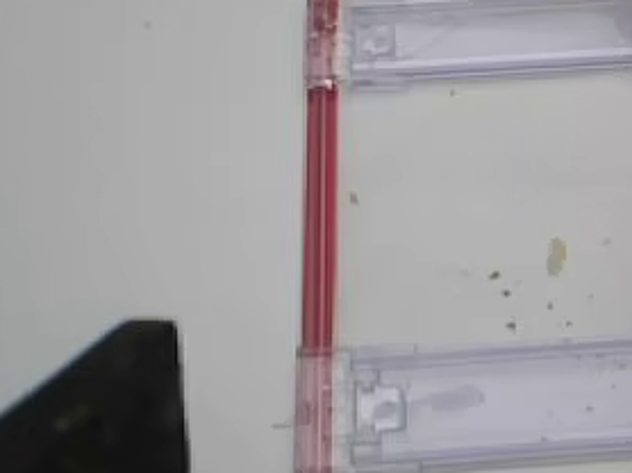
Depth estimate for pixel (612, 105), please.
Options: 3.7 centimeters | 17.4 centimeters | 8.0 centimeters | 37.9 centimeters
37.9 centimeters
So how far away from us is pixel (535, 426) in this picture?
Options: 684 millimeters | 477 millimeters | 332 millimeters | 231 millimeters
332 millimeters
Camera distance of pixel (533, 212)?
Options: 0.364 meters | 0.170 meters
0.364 meters
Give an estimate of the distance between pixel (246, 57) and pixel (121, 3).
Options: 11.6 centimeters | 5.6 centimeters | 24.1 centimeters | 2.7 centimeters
5.6 centimeters
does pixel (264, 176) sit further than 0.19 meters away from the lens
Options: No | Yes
Yes
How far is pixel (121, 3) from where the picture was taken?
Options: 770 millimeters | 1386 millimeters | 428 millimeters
428 millimeters
